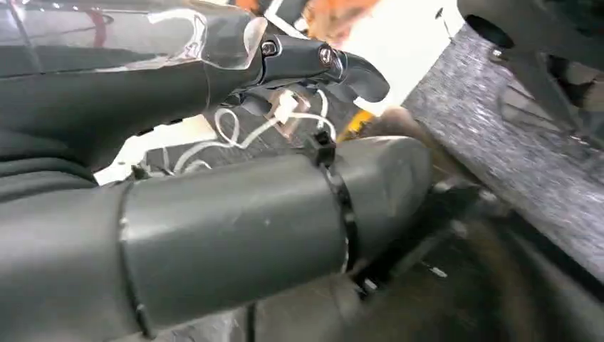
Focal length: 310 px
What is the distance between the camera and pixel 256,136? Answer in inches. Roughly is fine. approximately 28 inches
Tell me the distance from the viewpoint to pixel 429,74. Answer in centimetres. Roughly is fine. approximately 52 centimetres
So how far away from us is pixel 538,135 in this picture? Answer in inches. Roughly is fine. approximately 17 inches
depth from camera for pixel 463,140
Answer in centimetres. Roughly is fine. approximately 49 centimetres
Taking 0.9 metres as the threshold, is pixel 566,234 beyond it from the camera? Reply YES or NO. NO
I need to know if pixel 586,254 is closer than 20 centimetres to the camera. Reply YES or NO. NO
